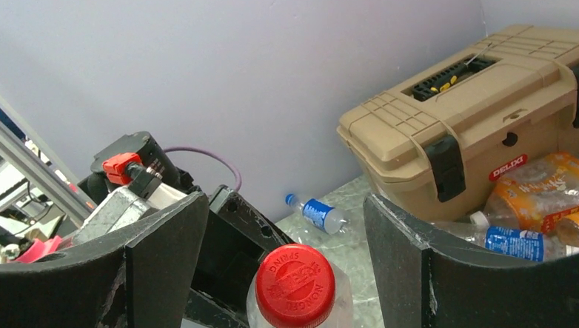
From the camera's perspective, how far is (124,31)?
0.613 m

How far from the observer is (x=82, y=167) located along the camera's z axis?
70.3cm

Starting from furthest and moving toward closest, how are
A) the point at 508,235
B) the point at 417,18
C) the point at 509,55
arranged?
the point at 417,18, the point at 509,55, the point at 508,235

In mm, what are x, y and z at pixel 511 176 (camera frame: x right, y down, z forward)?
(378, 21, 532)

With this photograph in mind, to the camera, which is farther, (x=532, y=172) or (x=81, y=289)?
(x=532, y=172)

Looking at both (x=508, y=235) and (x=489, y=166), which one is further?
(x=489, y=166)

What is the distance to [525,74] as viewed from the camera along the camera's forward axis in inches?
19.32

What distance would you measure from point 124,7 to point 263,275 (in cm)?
65.2

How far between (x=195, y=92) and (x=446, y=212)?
544 millimetres

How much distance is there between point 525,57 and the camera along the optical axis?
52.5cm

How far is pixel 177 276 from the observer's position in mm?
111

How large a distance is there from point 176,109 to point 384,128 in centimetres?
43.1

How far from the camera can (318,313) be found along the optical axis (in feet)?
0.378

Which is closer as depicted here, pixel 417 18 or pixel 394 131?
pixel 394 131

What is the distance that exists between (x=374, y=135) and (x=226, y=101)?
0.334 meters

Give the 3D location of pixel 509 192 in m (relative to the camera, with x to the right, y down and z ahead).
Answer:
(0.356, 0.046, 0.508)

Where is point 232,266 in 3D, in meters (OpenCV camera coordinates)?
(-0.045, 0.083, 0.260)

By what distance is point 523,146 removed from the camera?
1.742 feet

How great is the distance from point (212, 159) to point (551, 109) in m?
0.647

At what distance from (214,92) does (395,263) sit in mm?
646

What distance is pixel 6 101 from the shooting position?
0.623 meters

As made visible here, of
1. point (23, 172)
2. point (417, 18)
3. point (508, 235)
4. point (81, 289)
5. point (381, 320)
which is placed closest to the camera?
point (81, 289)

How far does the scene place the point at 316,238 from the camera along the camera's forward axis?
0.722 m
